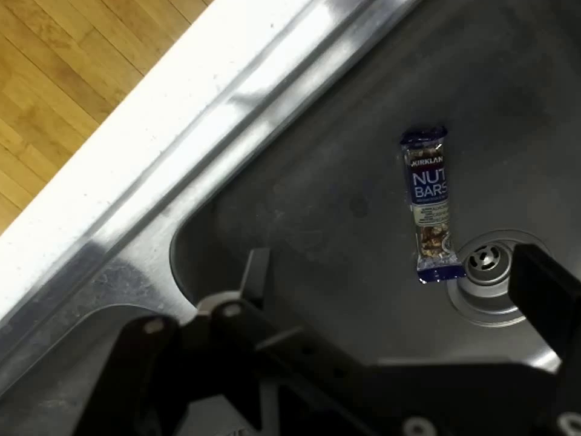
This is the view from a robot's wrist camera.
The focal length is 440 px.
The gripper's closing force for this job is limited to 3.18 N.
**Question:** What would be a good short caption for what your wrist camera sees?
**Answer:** Wrapped nut bar in a metal sink

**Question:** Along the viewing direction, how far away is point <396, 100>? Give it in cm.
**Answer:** 39.7 cm

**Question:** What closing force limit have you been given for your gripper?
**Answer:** The closing force limit is 3.18 N.

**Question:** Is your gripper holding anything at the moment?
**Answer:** No, my gripper doesn't appear to be holding anything.

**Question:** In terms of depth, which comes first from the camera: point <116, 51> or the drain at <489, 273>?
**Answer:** The drain at <489, 273>

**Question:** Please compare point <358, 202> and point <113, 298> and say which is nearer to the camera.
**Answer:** Point <113, 298>

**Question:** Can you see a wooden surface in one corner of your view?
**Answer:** Yes, there is a wooden surface in the upper-left corner.

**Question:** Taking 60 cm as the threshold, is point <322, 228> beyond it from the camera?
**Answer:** No

